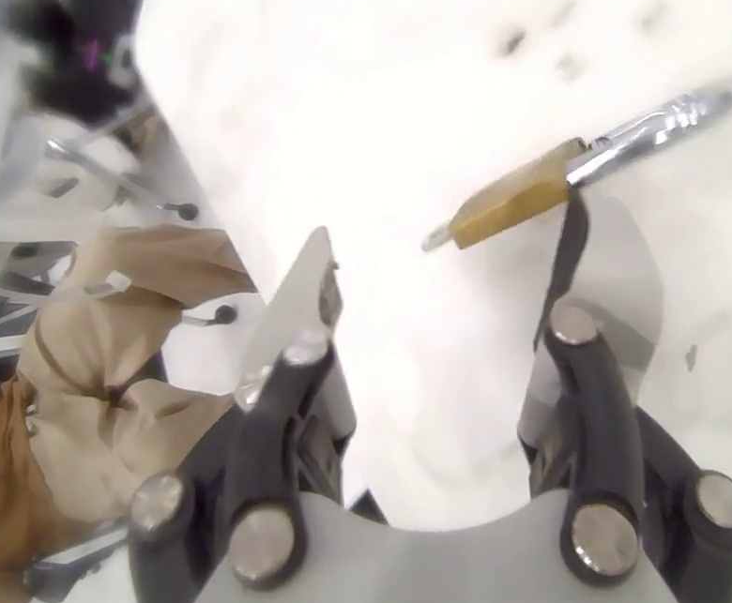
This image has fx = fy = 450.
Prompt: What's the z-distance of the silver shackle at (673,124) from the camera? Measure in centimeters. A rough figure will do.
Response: About 11 cm.

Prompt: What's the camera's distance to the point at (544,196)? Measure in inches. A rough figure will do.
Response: About 5 in.

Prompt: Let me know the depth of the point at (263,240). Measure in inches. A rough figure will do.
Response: About 11 in.

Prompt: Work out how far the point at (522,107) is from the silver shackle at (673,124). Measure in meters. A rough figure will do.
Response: About 0.05 m.

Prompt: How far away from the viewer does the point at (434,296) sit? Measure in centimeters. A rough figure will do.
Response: About 19 cm.

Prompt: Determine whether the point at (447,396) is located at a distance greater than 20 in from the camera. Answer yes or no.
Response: No.

